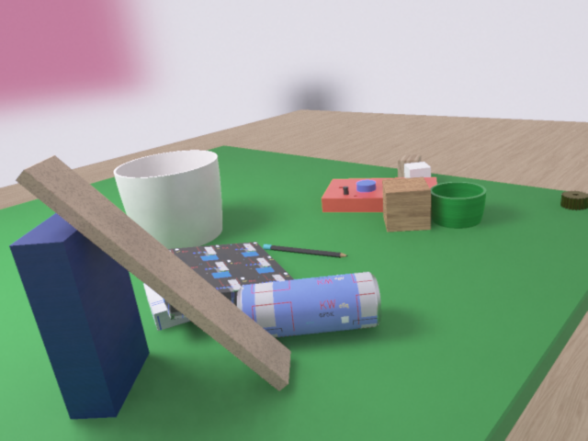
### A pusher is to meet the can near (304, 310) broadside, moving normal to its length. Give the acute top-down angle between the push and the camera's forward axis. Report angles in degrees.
approximately 2°

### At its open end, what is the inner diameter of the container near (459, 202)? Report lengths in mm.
approximately 70 mm

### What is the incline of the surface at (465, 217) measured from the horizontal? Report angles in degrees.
approximately 82°

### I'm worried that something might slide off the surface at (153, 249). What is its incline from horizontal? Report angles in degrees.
approximately 50°

